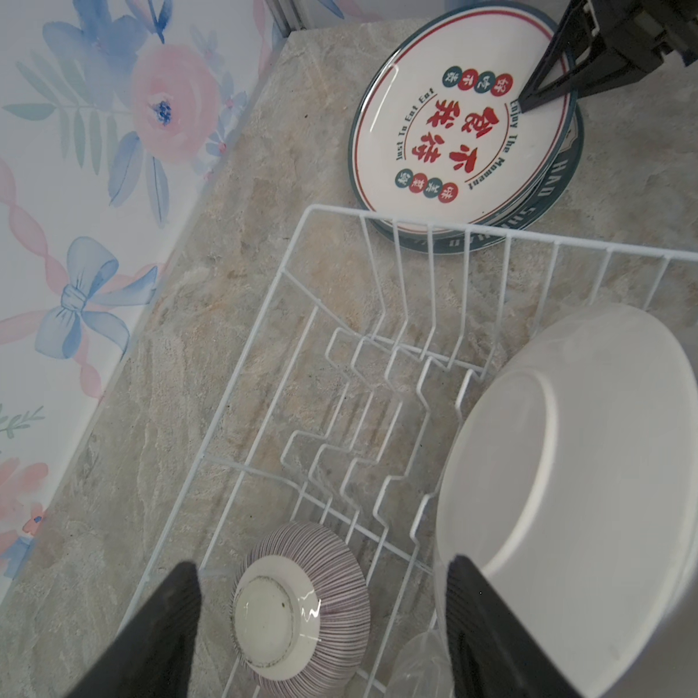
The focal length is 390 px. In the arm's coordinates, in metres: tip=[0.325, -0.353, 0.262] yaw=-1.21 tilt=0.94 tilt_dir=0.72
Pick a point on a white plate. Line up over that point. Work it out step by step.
White plate: pixel (449, 153)
Spot straight below the gripper: (450, 547)
Offset right in the image ≈ 0.049 m
Offset up in the image ≈ 0.339 m
Image right, in the arm's axes = (cos(yaw), sin(yaw)) = (cos(-1.21), sin(-1.21)) = (0.353, -0.936)
Image up, in the arm's axes = (-sin(yaw), cos(yaw)) = (0.936, 0.353)
Move = offset right × image right + offset up × image up = 0.049 × (0.353, -0.936) + 0.339 × (0.936, 0.353) = (0.335, 0.074) m
Goal = tip + move = (0.325, -0.353) + (0.335, 0.074) = (0.660, -0.279) m
Length of the move = √(0.335² + 0.074²) = 0.343 m
Lined up already (within 0.02 m)? 0.343 ≥ 0.02, so no
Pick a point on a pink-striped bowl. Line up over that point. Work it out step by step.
Pink-striped bowl: pixel (302, 597)
Spot straight below the gripper: (450, 547)
Offset right in the image ≈ -0.090 m
Offset up in the image ≈ -0.027 m
Image right, in the arm's axes = (cos(yaw), sin(yaw)) = (cos(-1.21), sin(-1.21)) = (0.353, -0.936)
Image up, in the arm's axes = (-sin(yaw), cos(yaw)) = (0.936, 0.353)
Move = offset right × image right + offset up × image up = -0.090 × (0.353, -0.936) + (-0.027) × (0.936, 0.353) = (-0.057, 0.075) m
Goal = tip + move = (0.325, -0.353) + (-0.057, 0.075) = (0.268, -0.278) m
Length of the move = √((-0.057)² + 0.075²) = 0.094 m
Lined up already (within 0.02 m)? 0.094 ≥ 0.02, so no
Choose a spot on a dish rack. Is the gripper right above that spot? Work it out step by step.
Dish rack: pixel (383, 335)
Spot straight below the gripper: (450, 547)
Offset right in the image ≈ -0.038 m
Offset up in the image ≈ 0.174 m
Image right, in the arm's axes = (cos(yaw), sin(yaw)) = (cos(-1.21), sin(-1.21)) = (0.353, -0.936)
Image up, in the arm's axes = (-sin(yaw), cos(yaw)) = (0.936, 0.353)
Move = offset right × image right + offset up × image up = -0.038 × (0.353, -0.936) + 0.174 × (0.936, 0.353) = (0.149, 0.097) m
Goal = tip + move = (0.325, -0.353) + (0.149, 0.097) = (0.474, -0.256) m
Length of the move = √(0.149² + 0.097²) = 0.178 m
Lined up (within 0.02 m)? 0.178 ≥ 0.02, so no
